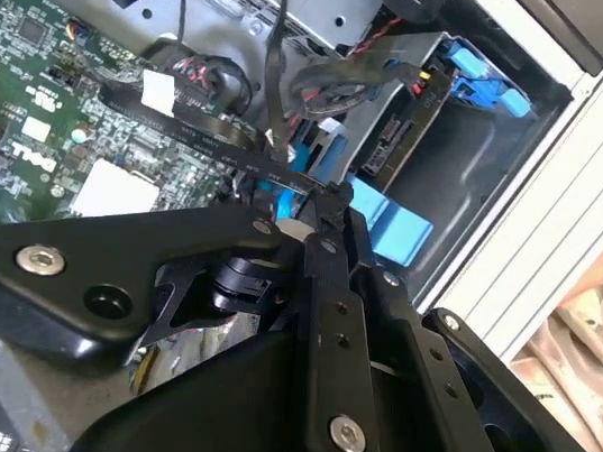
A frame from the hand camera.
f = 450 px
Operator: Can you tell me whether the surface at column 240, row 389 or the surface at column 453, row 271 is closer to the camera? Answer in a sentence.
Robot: That's the surface at column 240, row 389.
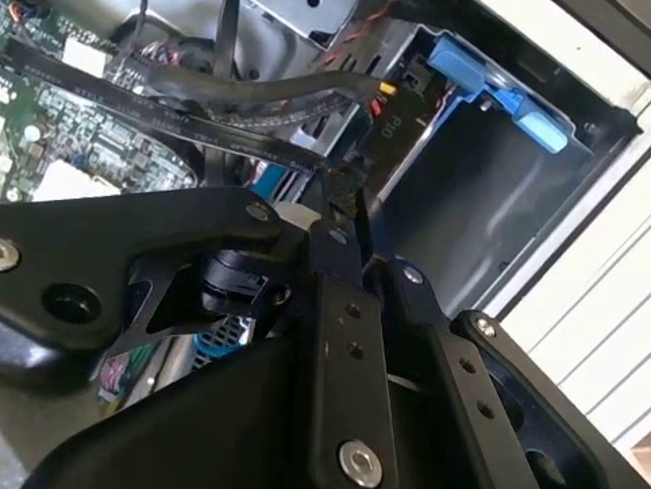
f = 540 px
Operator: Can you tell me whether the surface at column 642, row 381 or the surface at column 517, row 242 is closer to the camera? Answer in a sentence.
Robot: That's the surface at column 517, row 242.
